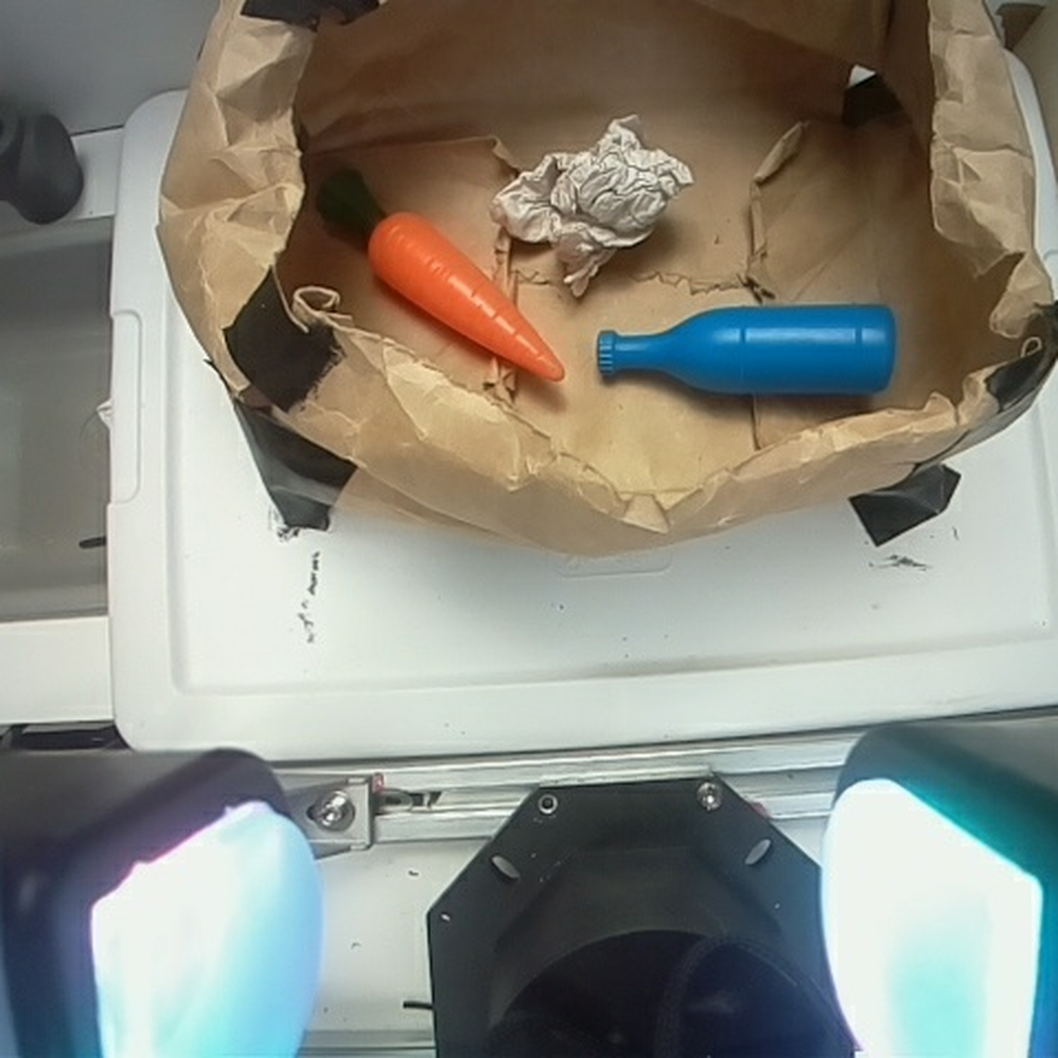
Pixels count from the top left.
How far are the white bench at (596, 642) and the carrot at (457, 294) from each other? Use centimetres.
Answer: 14.4
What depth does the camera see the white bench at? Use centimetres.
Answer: 28.6
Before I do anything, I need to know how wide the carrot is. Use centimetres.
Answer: 2.6
